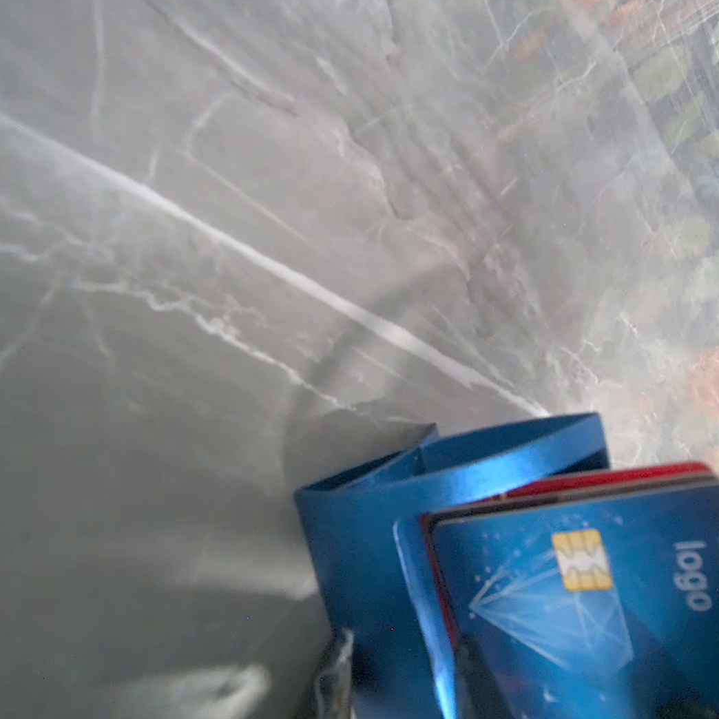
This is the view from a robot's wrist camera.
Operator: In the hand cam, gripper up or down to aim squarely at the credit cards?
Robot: Up
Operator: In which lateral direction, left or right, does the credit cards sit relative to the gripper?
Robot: Right
